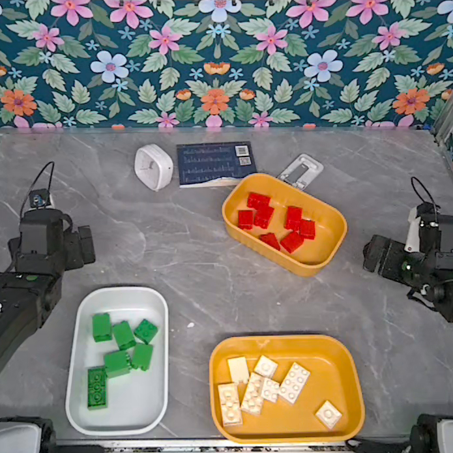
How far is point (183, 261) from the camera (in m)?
0.990
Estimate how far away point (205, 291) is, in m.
0.947
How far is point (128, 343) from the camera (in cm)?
86.3
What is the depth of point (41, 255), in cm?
68.5
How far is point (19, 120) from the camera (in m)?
1.234
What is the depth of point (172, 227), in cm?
104.4
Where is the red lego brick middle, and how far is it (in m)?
(293, 215), 1.035 m
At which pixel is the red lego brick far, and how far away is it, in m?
(260, 204), 1.052 m
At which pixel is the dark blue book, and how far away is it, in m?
(199, 165), 1.139 m
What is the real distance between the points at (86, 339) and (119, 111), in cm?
57.4
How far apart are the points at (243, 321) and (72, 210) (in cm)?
44.8
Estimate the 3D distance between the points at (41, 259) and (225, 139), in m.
0.641
